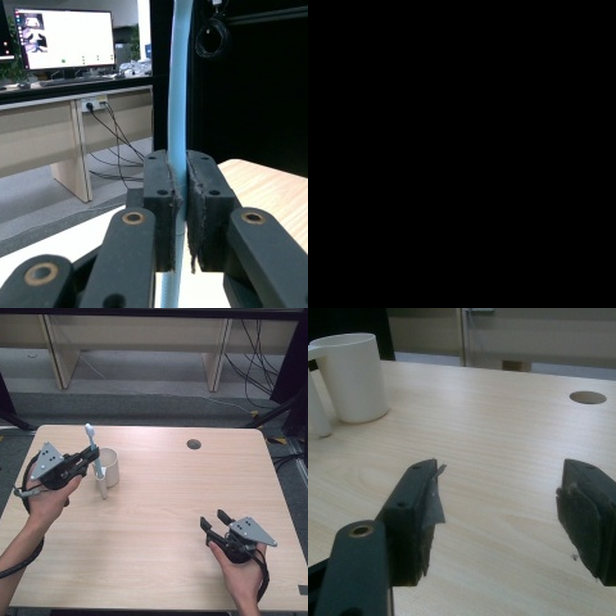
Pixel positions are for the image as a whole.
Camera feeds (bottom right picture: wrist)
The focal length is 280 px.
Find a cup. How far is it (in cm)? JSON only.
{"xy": [353, 376], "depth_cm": 32.0}
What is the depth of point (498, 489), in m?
0.24
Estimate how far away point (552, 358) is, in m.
1.48
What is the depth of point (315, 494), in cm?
25.0
